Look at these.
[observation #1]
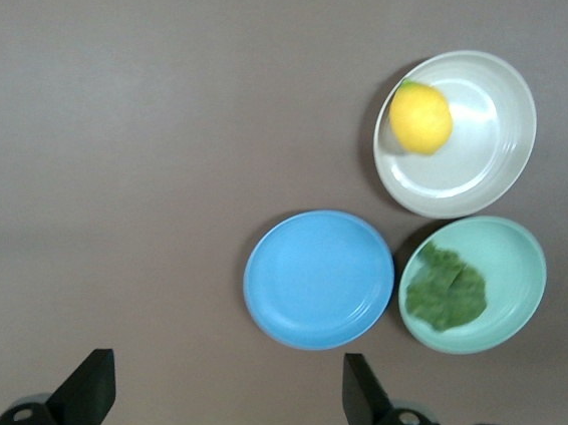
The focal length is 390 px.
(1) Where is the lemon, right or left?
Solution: Right
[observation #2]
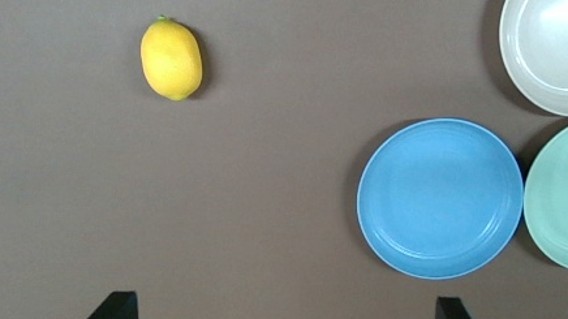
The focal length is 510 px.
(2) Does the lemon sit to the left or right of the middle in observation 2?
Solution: Left
